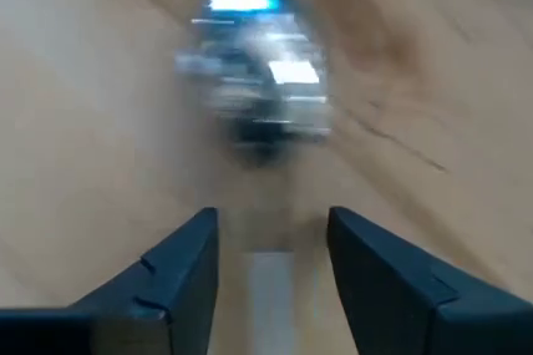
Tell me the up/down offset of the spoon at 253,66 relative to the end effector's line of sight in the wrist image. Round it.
up 4 cm

